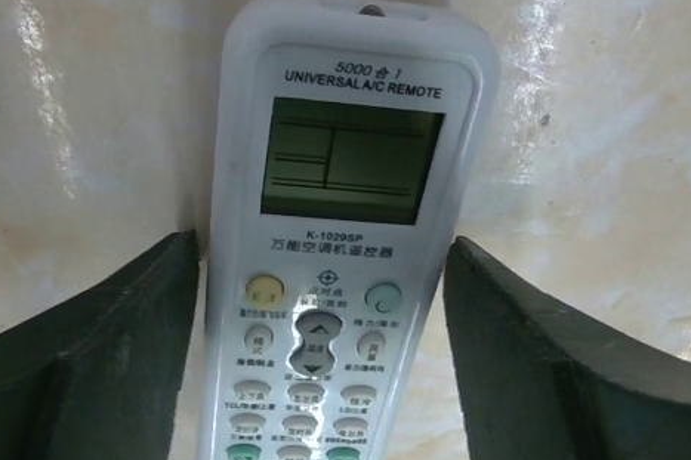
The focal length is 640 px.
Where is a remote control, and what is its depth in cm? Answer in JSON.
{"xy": [358, 77], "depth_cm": 10.9}
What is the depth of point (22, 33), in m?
0.124
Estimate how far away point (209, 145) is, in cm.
13.9
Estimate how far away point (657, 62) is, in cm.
13.5
